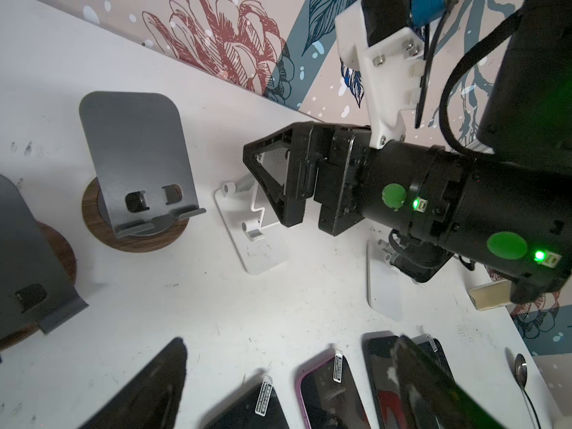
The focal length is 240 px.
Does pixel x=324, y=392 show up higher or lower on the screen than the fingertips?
Lower.
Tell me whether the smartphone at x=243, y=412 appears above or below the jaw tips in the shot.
Below.
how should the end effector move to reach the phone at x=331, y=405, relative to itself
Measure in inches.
Right by 1.7 inches; down by 7.5 inches; forward by 2.8 inches.
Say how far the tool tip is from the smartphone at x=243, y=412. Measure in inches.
6.3 inches.
